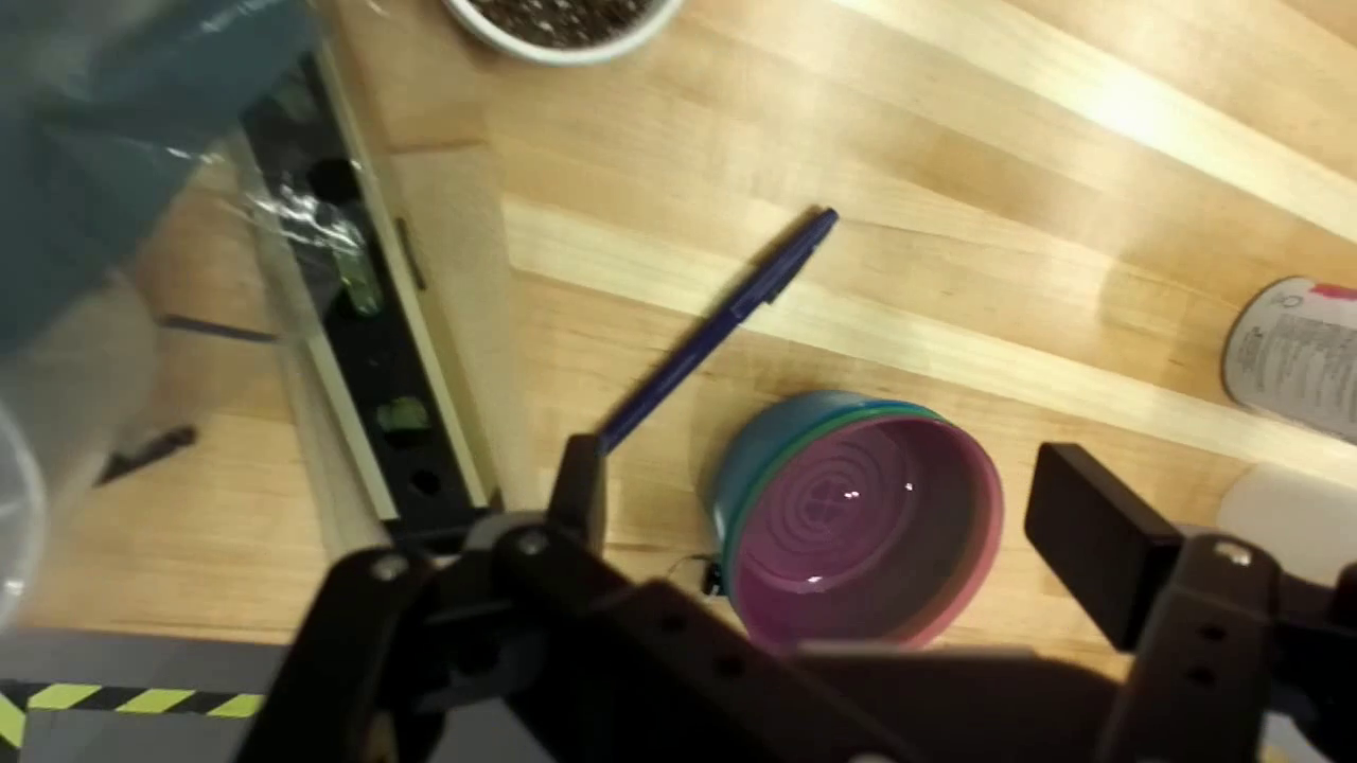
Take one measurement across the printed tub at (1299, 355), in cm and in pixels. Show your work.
True span ≈ 7.5 cm
Opposite edges: (1289, 279), (1289, 422)
Span in pixels = 422 - 279 = 143 px
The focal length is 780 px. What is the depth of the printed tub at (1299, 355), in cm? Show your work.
Distance from the camera = focal length × true span / span in pixels = 780 × 7.5 / 143 = 40.9 cm
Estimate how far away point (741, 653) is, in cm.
8.5
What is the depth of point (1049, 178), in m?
0.354
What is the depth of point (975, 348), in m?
0.374
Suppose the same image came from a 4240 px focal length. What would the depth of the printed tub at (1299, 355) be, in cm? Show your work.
Distance from the camera = focal length × true span / span in pixels = 4240 × 7.5 / 143 = 222.4 cm
